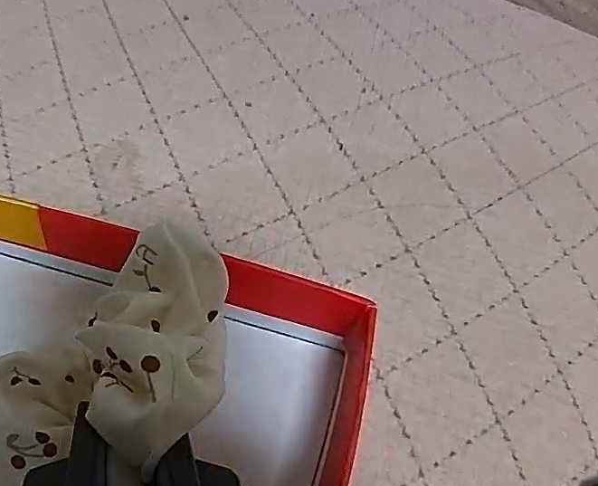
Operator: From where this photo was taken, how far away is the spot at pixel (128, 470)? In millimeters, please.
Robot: The spot at pixel (128, 470) sits 101 mm from the camera.
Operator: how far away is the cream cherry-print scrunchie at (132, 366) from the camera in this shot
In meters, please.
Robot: The cream cherry-print scrunchie at (132, 366) lies at roughly 0.110 m from the camera.
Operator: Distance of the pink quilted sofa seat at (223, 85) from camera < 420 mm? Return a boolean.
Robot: True
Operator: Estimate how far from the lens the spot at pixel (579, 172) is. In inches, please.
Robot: Looking through the camera, the spot at pixel (579, 172) is about 9.6 in away.
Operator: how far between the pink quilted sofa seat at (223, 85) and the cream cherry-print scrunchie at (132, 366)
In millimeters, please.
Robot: From the pink quilted sofa seat at (223, 85) to the cream cherry-print scrunchie at (132, 366) it is 174 mm.
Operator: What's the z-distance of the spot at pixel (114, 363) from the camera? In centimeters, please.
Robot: The camera is separated from the spot at pixel (114, 363) by 11.1 cm.
